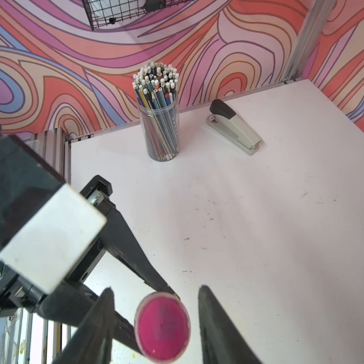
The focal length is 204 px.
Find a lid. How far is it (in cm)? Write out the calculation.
Location: (162, 327)
Edges: (134, 327), (190, 327)
Span in pixels = 190 - 134 = 56 px
Actual span: about 3.2 cm
Depth = focal length * actual span / span in pixels = 204 * 3.2 / 56 = 11.7 cm
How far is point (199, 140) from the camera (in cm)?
52.5
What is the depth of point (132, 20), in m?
0.45
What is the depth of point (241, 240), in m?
0.39
